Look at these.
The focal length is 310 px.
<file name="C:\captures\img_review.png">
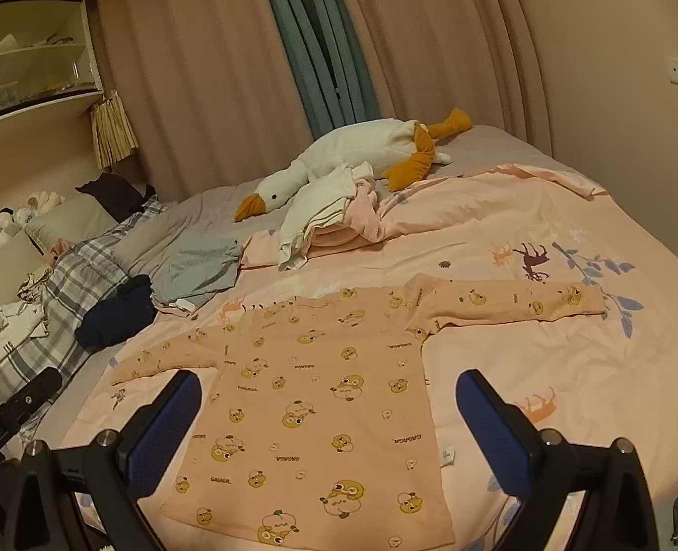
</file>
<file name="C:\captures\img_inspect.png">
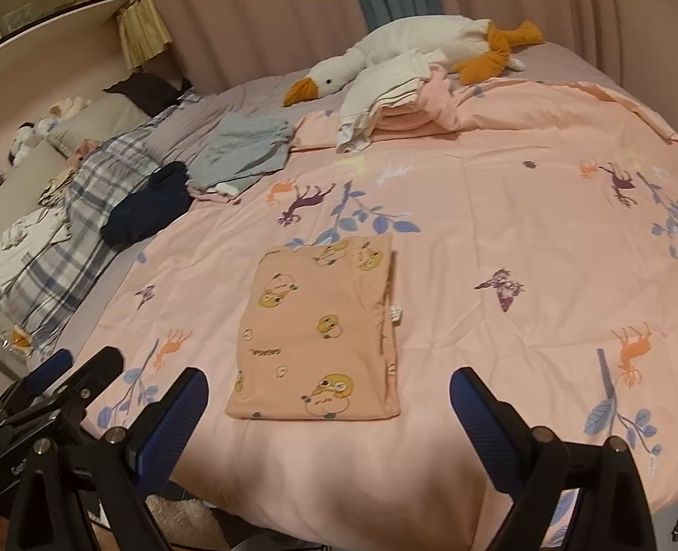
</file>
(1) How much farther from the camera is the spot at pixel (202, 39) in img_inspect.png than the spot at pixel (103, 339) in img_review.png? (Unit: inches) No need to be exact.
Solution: 18 inches
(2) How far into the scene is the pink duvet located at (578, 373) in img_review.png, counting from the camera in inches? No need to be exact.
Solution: 12 inches
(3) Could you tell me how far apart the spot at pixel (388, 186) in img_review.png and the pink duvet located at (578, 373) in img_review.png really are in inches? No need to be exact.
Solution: 28 inches
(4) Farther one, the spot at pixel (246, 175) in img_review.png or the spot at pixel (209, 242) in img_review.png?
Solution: the spot at pixel (246, 175) in img_review.png
